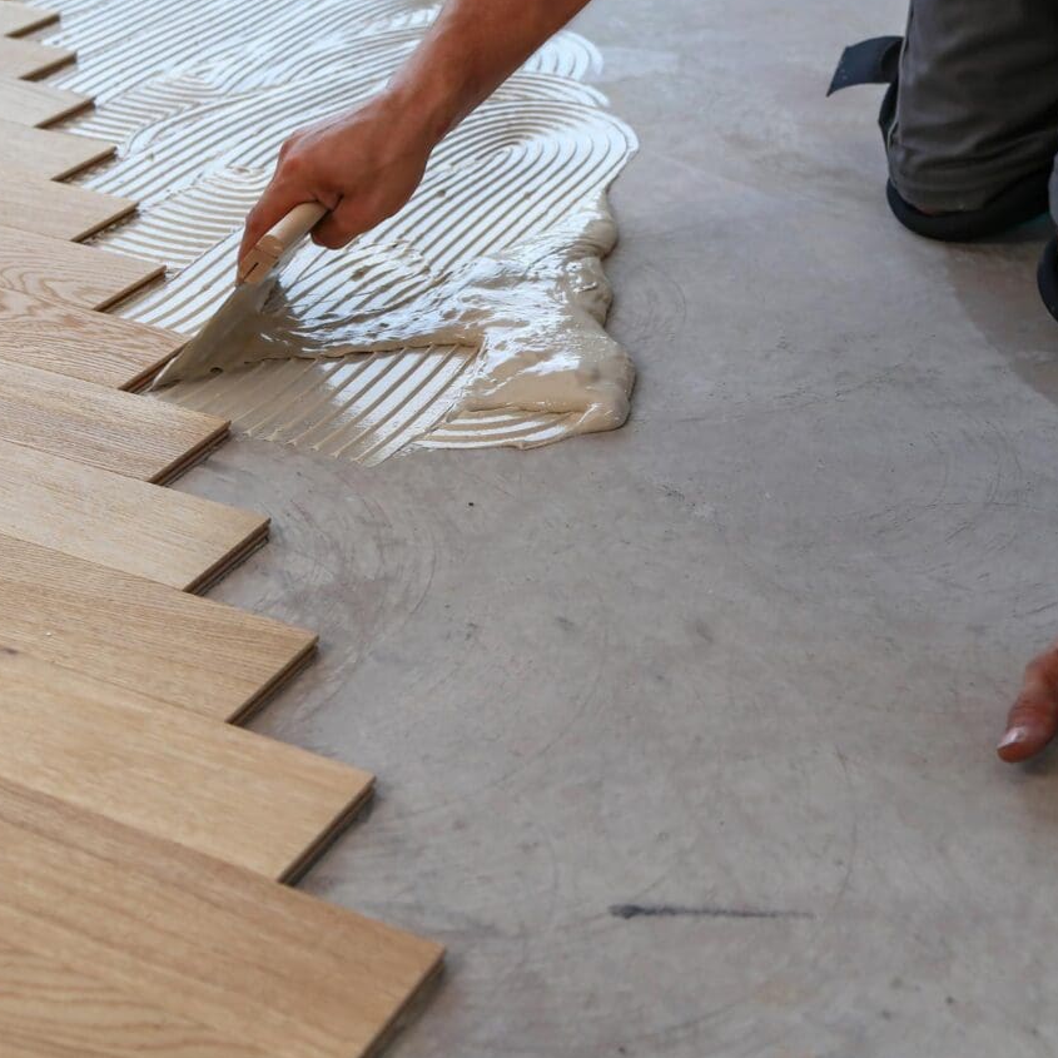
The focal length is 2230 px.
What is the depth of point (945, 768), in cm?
170.5
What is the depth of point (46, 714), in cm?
166.6
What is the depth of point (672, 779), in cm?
169.0
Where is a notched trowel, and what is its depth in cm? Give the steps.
Pixel: (242, 297)
Edge pixels: (155, 387), (313, 204)
Apparent span = √((313 − 155)² + (387 − 204)²) = 242 px
Physical span ≈ 22.0 cm
Depth = focal length × physical span / apparent span = 2230 × 22.0 / 242 = 202.7 cm
